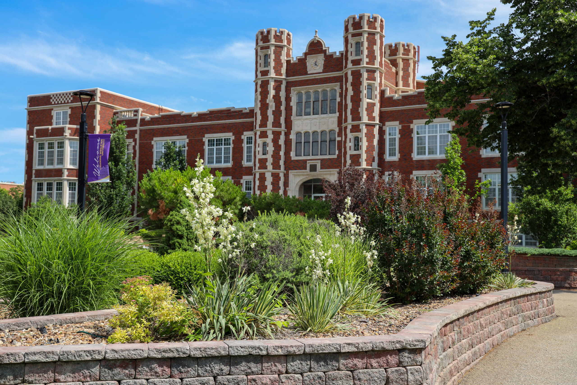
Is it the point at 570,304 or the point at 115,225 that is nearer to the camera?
the point at 115,225

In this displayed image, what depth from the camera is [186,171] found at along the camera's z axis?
16.2m

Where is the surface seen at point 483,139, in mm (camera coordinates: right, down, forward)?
(7693, -2100, 18578)

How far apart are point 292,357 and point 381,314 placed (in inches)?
87.5

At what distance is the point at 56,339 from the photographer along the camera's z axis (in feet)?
16.3

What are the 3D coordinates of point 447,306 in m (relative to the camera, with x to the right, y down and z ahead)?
(2.23, 1.61, 6.62)

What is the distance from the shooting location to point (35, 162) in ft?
117

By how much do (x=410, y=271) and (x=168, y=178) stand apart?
9933mm

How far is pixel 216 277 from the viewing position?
5.71m

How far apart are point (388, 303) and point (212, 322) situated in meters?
3.42

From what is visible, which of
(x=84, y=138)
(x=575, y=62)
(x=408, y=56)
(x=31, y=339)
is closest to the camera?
(x=31, y=339)

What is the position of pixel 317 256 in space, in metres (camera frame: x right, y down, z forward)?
(0.42, 0.94, 6.96)

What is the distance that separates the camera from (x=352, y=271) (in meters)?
7.39

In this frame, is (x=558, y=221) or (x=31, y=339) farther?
(x=558, y=221)

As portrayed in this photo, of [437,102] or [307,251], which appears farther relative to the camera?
[437,102]

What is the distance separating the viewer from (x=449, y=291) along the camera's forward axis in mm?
7953

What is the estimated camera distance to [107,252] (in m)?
6.35

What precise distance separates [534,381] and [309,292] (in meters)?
2.95

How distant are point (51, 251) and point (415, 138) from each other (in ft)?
79.8

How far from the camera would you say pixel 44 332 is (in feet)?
17.2

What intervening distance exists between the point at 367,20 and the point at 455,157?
9528 millimetres

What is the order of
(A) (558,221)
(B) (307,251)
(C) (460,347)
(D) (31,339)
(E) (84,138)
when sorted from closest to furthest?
(D) (31,339)
(C) (460,347)
(B) (307,251)
(E) (84,138)
(A) (558,221)

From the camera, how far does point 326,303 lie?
18.7 feet
